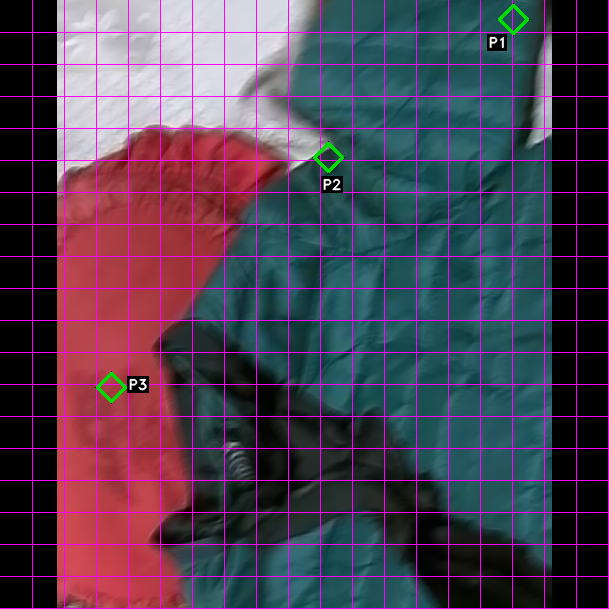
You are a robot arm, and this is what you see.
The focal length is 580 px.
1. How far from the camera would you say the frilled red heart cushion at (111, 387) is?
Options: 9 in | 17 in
17 in
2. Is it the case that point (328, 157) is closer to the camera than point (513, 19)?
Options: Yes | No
No
